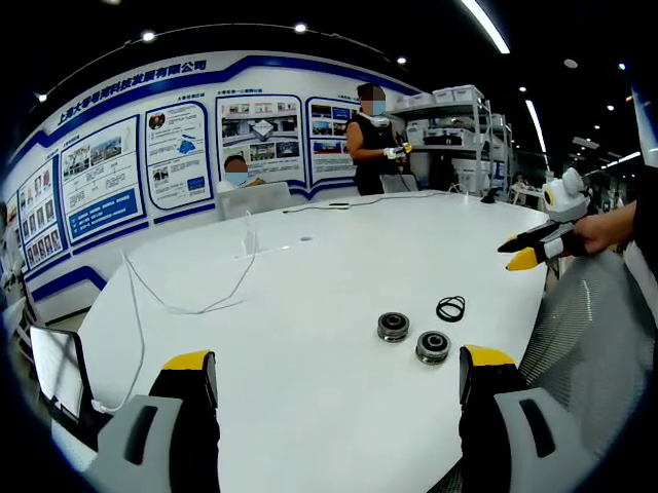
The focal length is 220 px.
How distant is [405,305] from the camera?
32.3 cm

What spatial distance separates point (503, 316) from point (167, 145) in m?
2.506

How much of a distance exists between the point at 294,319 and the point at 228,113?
90.16 inches

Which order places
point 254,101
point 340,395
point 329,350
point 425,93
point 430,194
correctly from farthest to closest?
point 425,93, point 254,101, point 430,194, point 329,350, point 340,395

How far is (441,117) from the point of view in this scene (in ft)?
7.909

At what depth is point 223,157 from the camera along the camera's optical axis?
1.847m

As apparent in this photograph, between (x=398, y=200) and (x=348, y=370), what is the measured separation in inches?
45.74

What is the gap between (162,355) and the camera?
8.49 inches

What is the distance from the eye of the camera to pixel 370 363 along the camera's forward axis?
0.226m

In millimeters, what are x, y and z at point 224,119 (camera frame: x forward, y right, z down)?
(1695, -1111, -1346)

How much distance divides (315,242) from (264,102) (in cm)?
212.1

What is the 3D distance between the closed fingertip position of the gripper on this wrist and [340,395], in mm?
113

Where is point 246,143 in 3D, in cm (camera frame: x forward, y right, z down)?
(192.5, -91.6, -113.7)

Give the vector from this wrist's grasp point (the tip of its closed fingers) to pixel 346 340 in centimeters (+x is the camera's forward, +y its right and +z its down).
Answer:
(14.9, 1.3, 5.5)

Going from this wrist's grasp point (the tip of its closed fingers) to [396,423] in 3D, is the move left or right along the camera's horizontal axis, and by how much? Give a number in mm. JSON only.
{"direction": "right", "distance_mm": 54}

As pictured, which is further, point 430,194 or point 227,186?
point 227,186

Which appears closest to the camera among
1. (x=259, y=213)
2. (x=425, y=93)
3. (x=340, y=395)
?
(x=340, y=395)

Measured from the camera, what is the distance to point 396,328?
252 millimetres

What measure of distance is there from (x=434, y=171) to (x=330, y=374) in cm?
289.7

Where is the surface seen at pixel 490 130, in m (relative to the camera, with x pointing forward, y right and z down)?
(2.010, 2.100, -1.633)

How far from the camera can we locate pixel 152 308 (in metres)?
0.319

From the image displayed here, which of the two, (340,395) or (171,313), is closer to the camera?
(340,395)

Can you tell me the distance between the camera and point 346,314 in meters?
0.314

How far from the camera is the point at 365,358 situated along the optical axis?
0.232 m

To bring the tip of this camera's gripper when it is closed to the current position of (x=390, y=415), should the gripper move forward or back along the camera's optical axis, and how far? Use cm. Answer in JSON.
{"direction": "forward", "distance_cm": 4.3}

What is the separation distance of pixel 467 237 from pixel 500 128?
339.4 cm

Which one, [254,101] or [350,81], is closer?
[254,101]
